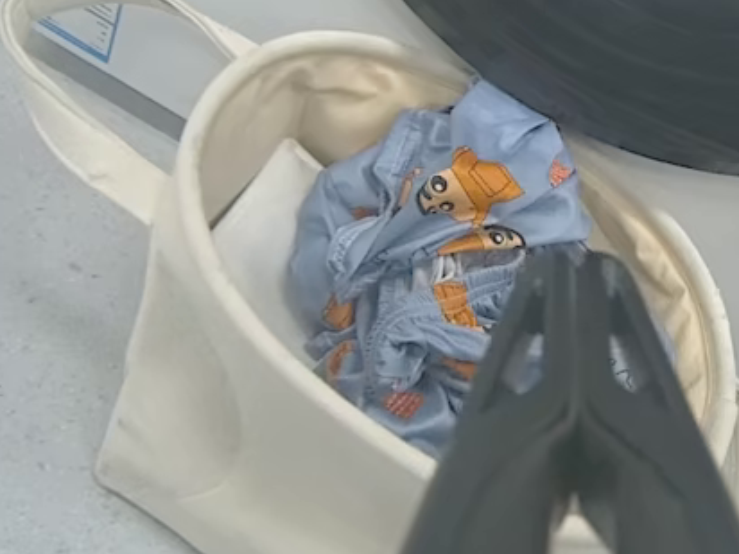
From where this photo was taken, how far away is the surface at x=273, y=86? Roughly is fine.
~50 centimeters.
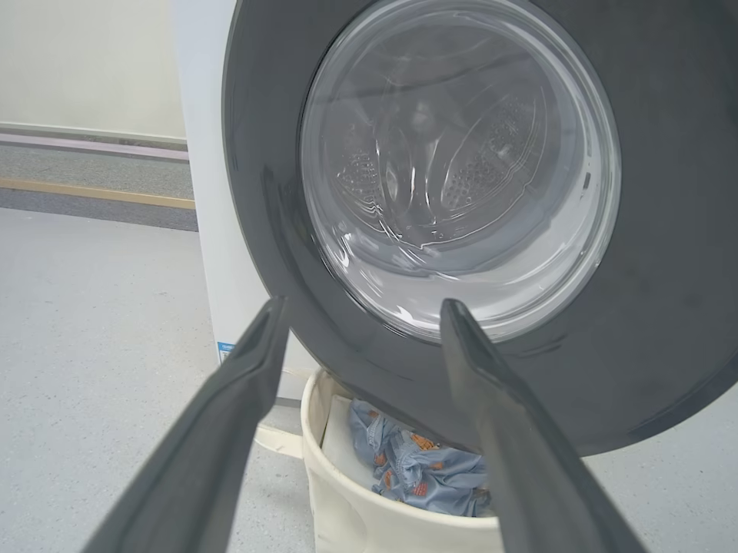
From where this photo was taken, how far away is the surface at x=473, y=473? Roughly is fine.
~45 centimeters.
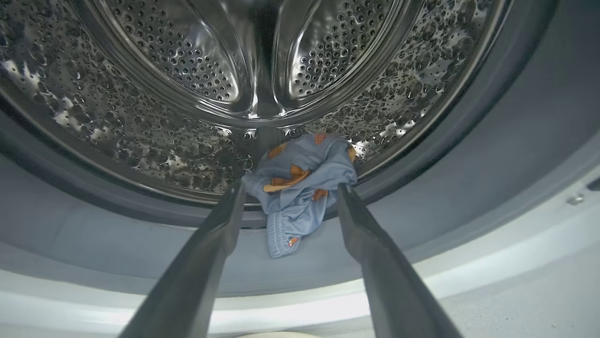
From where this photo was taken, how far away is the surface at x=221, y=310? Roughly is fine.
~27 centimeters.
